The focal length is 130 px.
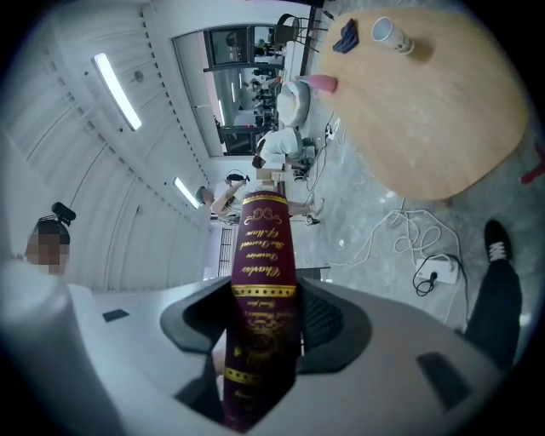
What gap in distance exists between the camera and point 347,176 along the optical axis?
1.07 metres

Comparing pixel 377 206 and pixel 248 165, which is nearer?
pixel 377 206

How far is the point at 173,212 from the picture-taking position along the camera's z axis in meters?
2.72

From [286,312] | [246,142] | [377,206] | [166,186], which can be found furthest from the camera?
[246,142]

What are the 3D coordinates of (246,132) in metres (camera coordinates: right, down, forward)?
(-0.628, -2.630, 3.401)

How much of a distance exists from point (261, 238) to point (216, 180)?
5358 millimetres

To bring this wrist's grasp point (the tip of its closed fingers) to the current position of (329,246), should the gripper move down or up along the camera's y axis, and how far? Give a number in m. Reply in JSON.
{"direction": "down", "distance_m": 0.253}

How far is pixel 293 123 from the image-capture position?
2135 millimetres

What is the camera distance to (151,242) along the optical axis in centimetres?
196.4

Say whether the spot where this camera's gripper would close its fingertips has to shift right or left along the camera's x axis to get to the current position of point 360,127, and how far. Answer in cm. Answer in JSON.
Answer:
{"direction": "right", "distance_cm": 31.9}

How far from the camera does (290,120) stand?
2.13 metres

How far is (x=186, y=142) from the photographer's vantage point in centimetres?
294.8

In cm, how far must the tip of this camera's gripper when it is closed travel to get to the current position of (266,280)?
1.8

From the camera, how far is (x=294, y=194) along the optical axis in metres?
3.07

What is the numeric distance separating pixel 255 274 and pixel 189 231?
4.11 metres

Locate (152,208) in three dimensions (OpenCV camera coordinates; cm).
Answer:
(-224.8, -23.3, 200.9)

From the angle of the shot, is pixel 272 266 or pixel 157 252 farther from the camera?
pixel 157 252

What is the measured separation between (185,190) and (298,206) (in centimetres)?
261.7

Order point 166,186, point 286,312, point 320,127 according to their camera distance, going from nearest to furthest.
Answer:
point 286,312 → point 320,127 → point 166,186

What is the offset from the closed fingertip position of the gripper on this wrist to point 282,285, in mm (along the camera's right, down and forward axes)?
(18, -2, -14)

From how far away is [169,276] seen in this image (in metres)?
2.38

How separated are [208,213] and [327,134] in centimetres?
473.8

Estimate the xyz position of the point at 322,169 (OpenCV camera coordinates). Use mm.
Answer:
(732, -684, 1580)

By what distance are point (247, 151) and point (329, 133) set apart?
342.7 centimetres

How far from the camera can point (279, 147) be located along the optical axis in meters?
1.65

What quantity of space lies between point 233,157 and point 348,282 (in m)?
4.57
